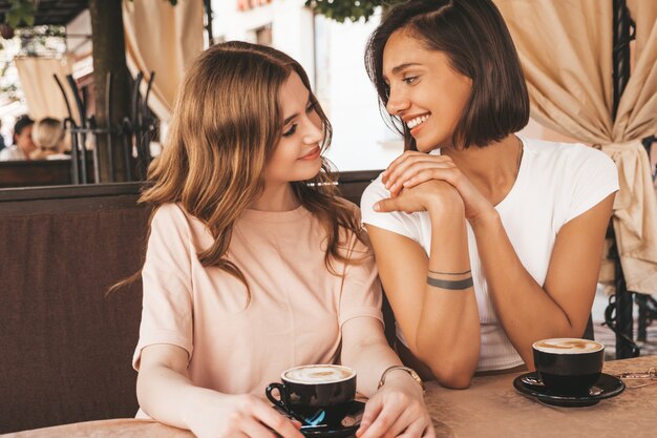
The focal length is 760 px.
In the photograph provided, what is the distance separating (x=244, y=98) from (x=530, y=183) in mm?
761

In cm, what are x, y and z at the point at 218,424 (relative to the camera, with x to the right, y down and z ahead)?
(-16, 30, 113)

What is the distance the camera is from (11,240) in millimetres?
2027

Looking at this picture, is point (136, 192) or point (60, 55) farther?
point (60, 55)

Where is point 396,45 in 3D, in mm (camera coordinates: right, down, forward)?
(170, -434, 1914)

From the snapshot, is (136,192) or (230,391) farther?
(136,192)

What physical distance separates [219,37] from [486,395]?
15.3 meters

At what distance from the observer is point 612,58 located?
328 cm

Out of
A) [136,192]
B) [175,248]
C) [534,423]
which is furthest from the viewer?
[136,192]

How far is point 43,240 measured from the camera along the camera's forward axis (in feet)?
6.72

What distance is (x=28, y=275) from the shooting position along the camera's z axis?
2031 millimetres

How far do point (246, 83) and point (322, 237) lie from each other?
413 mm

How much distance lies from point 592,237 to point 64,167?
6.26 m

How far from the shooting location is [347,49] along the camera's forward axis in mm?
11109

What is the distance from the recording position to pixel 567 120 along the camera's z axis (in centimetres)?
324

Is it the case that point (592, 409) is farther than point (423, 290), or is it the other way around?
point (423, 290)

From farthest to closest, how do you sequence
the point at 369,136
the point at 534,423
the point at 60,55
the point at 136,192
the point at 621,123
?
the point at 60,55, the point at 369,136, the point at 621,123, the point at 136,192, the point at 534,423

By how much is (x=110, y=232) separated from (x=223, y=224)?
1.87 feet

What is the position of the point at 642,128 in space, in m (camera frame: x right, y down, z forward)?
(1.30, -0.37, 3.15)

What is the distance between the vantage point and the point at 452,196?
65.4 inches

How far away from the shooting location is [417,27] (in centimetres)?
189

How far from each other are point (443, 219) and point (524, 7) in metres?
1.96

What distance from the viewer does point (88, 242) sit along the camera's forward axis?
209cm
